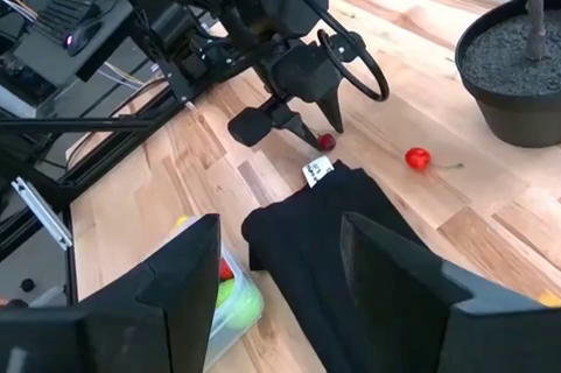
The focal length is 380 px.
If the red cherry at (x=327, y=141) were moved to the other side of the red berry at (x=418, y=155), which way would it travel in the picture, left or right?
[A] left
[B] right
[B] right
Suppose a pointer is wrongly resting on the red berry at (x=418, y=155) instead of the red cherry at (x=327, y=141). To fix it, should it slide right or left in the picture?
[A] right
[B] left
[B] left
